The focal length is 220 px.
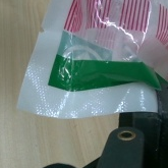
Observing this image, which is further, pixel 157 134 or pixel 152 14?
pixel 152 14

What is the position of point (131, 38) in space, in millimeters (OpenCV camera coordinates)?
(22, -21, 100)

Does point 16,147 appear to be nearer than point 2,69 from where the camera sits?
Yes

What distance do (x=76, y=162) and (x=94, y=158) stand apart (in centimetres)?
1.5

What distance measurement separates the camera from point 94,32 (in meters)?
0.101

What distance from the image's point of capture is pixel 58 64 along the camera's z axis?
0.100m

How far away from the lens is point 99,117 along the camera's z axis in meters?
0.225

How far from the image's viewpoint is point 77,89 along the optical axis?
0.320 feet

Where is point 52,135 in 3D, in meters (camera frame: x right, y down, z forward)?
(-0.028, 0.049, 0.217)

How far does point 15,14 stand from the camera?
32.2 cm

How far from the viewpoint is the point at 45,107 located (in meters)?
0.099

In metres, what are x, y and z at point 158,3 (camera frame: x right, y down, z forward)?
(0.034, -0.037, 0.098)

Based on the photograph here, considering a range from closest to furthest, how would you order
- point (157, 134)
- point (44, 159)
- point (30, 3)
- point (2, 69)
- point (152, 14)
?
point (157, 134) < point (152, 14) < point (44, 159) < point (2, 69) < point (30, 3)

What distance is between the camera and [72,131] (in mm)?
218

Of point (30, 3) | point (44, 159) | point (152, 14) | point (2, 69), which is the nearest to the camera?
point (152, 14)

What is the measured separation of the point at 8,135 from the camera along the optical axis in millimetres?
220

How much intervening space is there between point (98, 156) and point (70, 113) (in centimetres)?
12.0

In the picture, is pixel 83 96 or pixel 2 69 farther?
pixel 2 69

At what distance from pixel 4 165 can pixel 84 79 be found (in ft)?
0.476

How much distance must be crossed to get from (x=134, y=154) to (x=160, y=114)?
24mm

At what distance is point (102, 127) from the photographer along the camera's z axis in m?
0.218

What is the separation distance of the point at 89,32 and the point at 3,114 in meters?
0.163
